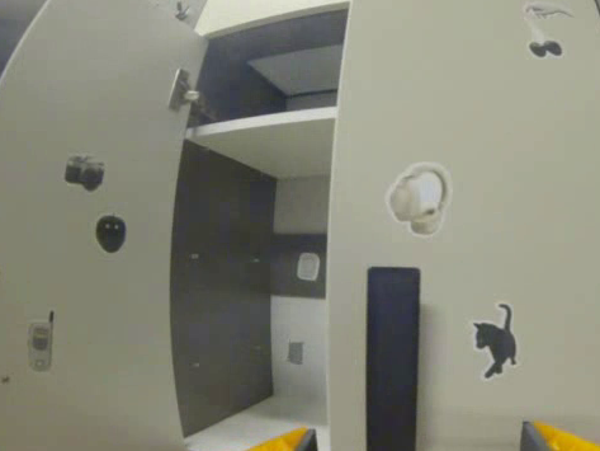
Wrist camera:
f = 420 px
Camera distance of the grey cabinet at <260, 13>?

48.3 centimeters

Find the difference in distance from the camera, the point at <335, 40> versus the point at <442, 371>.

25.6 centimeters

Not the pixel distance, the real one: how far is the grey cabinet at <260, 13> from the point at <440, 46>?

29.8 centimeters

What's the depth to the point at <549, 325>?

25.5 centimeters

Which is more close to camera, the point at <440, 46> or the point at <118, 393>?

the point at <440, 46>

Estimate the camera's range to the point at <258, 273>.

68.0 centimeters

